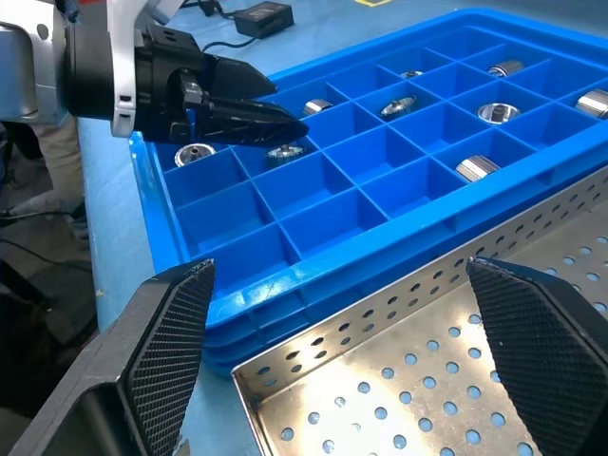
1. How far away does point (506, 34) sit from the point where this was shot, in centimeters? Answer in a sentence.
Measured from the camera, point (506, 34) is 36.1 centimeters away.
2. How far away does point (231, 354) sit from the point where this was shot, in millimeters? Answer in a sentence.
From the lens, point (231, 354) is about 191 millimeters away.
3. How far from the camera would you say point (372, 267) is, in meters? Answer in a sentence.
Looking through the camera, point (372, 267) is about 0.196 meters away.
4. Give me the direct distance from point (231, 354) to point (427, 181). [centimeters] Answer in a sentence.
Taking depth into account, point (231, 354) and point (427, 181) are 18.0 centimeters apart.
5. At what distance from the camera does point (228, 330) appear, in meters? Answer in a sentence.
The camera is separated from point (228, 330) by 0.178 meters.
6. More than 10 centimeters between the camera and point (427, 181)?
yes
